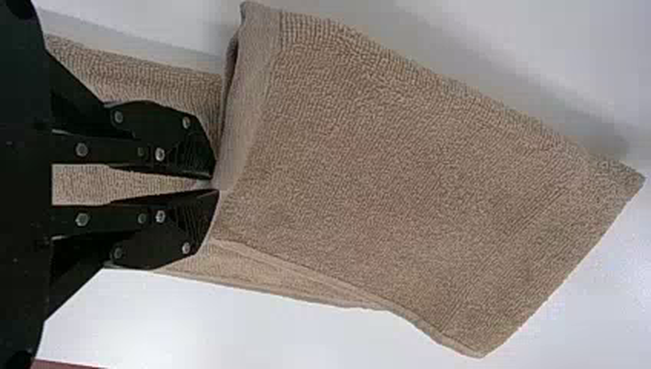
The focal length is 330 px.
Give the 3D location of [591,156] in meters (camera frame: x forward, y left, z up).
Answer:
(0.188, -0.149, 0.015)

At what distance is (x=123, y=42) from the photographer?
17.9 centimetres

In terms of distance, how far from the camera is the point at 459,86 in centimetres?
17.1

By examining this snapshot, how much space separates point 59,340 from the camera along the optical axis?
12.91 inches

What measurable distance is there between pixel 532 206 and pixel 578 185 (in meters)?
0.027

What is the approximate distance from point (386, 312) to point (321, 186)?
0.523 feet

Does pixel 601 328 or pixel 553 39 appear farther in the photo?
pixel 601 328

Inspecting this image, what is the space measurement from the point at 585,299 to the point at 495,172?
19.0 centimetres

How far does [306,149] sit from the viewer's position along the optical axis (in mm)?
192

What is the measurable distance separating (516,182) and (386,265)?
0.099 metres

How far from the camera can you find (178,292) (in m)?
0.290

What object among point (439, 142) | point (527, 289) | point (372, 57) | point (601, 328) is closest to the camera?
point (372, 57)

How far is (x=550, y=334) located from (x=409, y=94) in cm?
29.4

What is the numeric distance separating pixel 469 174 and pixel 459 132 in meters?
0.029

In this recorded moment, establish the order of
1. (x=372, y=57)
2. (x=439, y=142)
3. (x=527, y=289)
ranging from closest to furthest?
1. (x=372, y=57)
2. (x=439, y=142)
3. (x=527, y=289)

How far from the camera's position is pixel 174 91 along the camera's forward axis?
0.185 m

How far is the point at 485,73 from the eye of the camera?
0.616 ft

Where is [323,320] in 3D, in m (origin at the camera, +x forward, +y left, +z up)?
(0.308, 0.007, -0.127)

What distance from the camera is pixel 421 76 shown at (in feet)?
0.549

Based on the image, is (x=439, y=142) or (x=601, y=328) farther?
(x=601, y=328)

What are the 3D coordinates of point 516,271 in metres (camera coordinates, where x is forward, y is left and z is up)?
(0.225, -0.126, -0.060)

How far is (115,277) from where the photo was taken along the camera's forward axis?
0.918 ft

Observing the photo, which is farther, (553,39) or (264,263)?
(264,263)
